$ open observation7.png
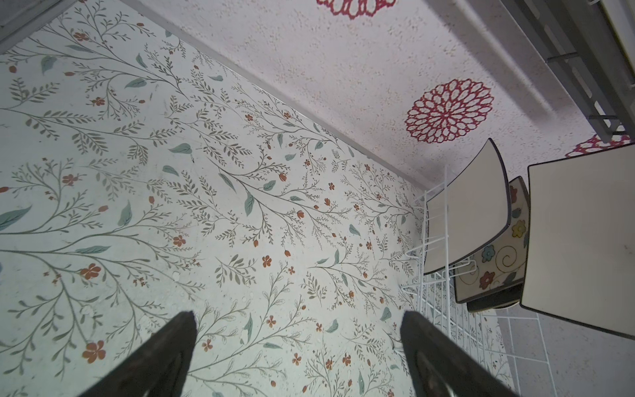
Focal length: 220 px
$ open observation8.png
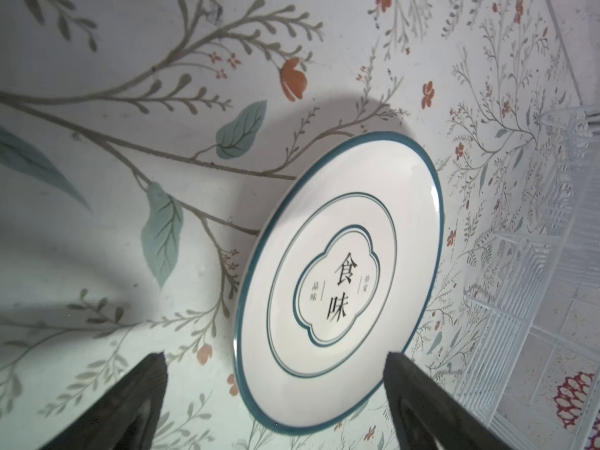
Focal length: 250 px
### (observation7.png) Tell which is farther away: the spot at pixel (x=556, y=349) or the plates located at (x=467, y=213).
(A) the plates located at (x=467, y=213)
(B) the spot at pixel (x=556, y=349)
B

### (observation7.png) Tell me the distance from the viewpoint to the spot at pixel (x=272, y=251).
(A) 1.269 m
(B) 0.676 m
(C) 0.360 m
C

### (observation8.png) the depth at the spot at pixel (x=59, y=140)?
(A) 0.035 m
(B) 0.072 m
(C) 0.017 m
B

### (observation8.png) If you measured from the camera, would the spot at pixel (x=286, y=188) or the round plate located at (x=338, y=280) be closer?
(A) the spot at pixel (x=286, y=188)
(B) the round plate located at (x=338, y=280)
A

